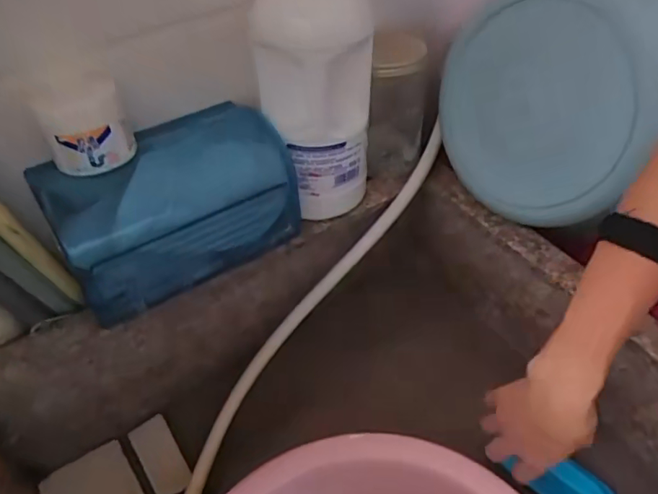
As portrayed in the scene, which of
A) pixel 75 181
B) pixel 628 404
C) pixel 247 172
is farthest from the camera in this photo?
pixel 628 404

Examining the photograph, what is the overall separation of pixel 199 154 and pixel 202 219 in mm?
62

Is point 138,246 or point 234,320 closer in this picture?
point 138,246

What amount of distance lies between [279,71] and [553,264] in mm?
345

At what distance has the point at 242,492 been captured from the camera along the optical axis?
0.49 m

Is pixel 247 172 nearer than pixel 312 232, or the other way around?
pixel 247 172

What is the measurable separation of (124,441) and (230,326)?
178 millimetres

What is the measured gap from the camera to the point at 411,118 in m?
0.63

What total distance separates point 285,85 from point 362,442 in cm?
35.0

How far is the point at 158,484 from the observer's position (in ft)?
1.93

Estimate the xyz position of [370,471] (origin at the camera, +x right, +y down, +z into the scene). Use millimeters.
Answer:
(39, 212, 505)

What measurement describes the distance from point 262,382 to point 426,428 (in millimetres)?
223

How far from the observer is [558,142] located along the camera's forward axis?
581mm

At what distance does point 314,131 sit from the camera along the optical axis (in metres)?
0.56

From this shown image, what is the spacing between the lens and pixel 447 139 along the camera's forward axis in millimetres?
617

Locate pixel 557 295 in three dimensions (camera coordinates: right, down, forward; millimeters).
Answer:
(239, 51, 558)

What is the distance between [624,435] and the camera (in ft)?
1.86

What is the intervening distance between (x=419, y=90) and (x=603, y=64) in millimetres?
186

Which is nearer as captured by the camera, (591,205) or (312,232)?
(591,205)

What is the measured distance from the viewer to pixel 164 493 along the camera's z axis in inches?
23.05

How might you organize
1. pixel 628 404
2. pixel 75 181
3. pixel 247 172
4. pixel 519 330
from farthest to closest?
pixel 519 330 → pixel 628 404 → pixel 247 172 → pixel 75 181

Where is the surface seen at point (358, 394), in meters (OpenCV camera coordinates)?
(0.038, 0.193, 0.697)

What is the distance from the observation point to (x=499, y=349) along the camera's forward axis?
0.68 meters
